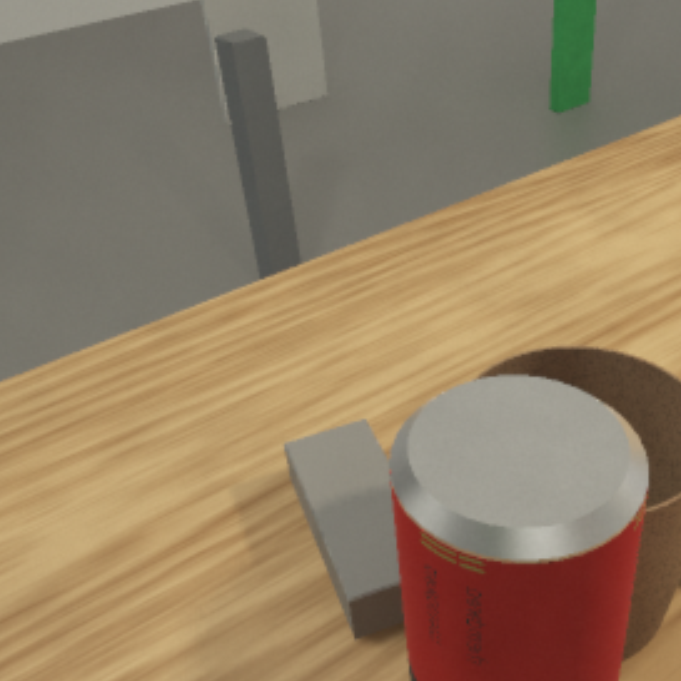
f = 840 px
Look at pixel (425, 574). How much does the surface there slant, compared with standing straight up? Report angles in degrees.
0
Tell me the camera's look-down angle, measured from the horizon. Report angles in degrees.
36
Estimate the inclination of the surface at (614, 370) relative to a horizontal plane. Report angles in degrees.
89
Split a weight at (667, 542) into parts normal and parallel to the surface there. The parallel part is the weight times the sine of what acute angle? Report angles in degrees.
88
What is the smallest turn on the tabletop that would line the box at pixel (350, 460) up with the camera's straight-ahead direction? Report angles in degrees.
14
